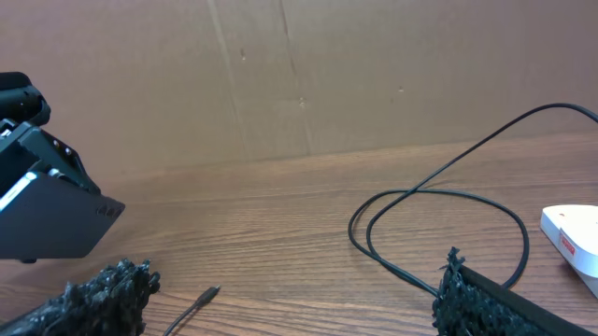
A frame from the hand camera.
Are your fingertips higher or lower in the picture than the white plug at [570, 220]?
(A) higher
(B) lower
B
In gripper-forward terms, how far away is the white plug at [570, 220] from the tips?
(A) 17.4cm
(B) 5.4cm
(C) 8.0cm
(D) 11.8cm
A
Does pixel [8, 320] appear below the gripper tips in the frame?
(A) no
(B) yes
B
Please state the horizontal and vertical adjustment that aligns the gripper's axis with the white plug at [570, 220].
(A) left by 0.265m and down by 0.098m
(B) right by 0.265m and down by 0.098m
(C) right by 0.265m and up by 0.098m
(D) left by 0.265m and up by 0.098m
B
